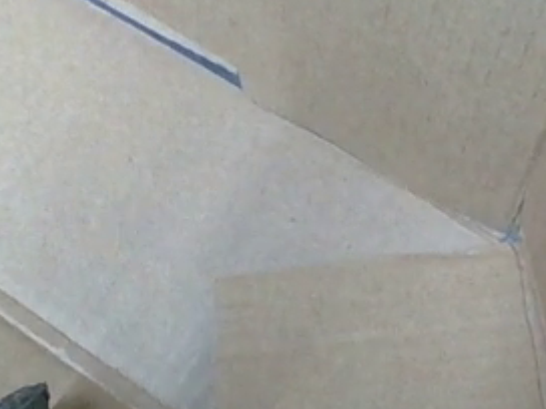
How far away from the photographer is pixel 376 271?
0.179 m

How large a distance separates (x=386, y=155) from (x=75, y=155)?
70 mm

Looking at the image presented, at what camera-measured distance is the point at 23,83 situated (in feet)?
0.687

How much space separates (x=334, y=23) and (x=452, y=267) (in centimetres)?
5.3

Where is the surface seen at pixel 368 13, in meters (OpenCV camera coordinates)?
(0.018, -0.034, 0.161)

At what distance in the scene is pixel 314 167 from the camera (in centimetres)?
19.4

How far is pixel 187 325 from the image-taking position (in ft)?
0.600

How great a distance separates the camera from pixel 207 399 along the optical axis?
0.176m

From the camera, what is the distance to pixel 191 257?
0.619 ft

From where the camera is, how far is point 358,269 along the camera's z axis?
7.09 inches

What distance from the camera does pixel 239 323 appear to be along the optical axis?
178mm

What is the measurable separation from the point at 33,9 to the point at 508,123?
0.121m

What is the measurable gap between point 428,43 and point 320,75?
0.030 meters

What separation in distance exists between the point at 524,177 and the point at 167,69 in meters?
0.089

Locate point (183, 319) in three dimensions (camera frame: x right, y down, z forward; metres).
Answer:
(-0.019, 0.025, 0.184)

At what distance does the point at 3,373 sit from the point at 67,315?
0.018 meters

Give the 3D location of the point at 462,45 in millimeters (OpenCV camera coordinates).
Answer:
(33, -27, 151)

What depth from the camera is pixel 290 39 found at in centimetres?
18.0
